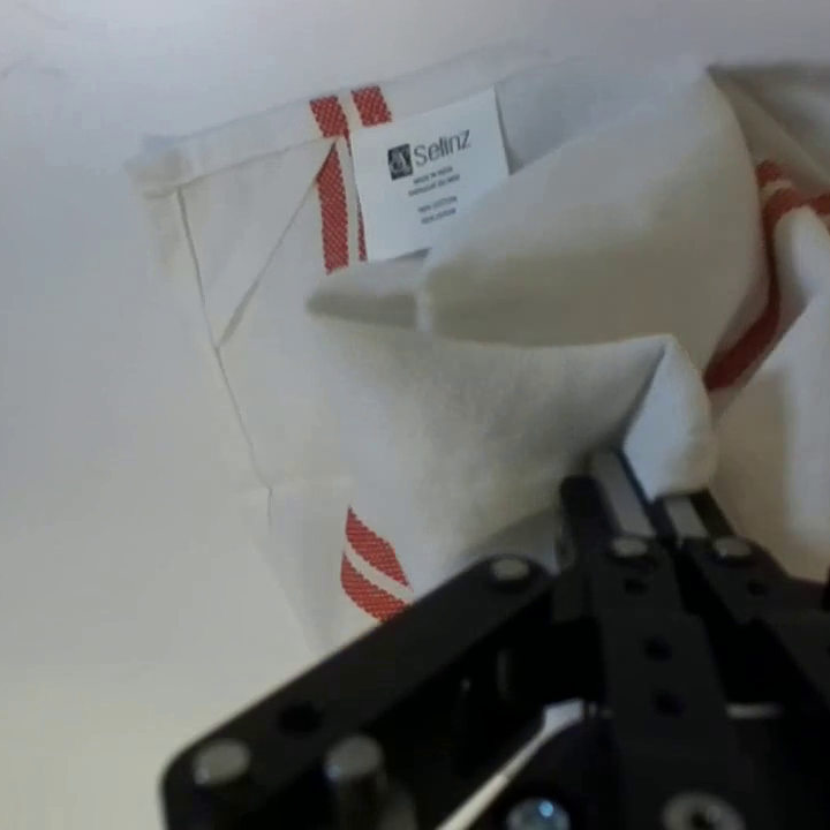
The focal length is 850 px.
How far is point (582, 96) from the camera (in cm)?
24.8
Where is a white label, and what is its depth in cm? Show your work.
Pixel: (429, 173)
Opposite edges: (359, 200), (508, 151)
Size in pixels = √((508 - 359)² + (200 - 151)²) = 157 px
True size ≈ 5.1 cm
Distance from the camera = focal length × true size / size in pixels = 850 × 5.1 / 157 = 27.6 cm
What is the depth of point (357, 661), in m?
0.101
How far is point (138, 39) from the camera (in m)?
0.280
